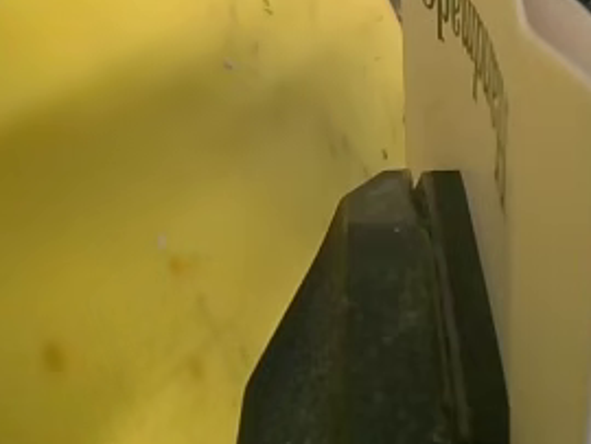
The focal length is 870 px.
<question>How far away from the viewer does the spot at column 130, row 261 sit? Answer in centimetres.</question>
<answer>19.0 cm</answer>
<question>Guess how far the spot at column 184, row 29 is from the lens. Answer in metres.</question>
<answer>0.245 m</answer>
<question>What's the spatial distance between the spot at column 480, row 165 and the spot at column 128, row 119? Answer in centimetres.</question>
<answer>14.9 cm</answer>
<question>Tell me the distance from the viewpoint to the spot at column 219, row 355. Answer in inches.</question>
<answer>8.2 in</answer>
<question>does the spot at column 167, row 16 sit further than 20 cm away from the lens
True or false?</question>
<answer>True</answer>
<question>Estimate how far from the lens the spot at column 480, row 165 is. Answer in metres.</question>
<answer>0.069 m</answer>
